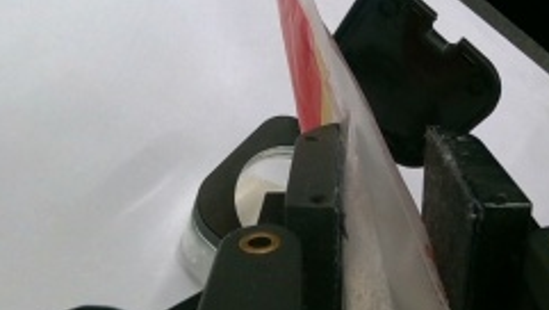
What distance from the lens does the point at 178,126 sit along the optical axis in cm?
31.9

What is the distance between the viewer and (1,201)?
273 millimetres

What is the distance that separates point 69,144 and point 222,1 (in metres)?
0.15

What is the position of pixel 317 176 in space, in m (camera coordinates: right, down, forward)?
(0.008, 0.004, 0.087)

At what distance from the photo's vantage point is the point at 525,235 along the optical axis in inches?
2.92

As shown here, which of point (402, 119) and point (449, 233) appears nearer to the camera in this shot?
point (449, 233)

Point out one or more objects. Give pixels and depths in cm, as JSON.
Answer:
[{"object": "pouch", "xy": [354, 183], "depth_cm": 9.3}, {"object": "jar", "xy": [233, 204], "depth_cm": 21.7}]

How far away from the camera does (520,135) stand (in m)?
0.40

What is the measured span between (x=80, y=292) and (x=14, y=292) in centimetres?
2.9

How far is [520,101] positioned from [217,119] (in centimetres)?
26.6

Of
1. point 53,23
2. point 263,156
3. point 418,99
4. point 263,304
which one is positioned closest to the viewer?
point 263,304

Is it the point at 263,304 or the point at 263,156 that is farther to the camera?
the point at 263,156

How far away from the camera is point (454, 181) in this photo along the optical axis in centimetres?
8.6

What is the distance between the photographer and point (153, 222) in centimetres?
29.0

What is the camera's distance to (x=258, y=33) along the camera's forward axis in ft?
1.20

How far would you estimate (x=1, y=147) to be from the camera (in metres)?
0.28

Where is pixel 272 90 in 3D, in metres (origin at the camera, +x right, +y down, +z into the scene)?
(-0.001, -0.045, 0.349)

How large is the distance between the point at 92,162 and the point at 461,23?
0.33 m
